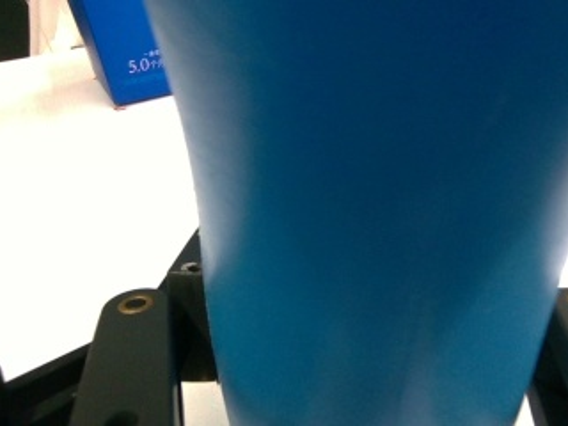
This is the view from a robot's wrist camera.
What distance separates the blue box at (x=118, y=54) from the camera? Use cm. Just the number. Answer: 32.0
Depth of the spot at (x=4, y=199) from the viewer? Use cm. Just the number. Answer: 23.8
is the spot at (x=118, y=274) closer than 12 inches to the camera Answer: Yes.
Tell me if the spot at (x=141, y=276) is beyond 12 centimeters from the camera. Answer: Yes.
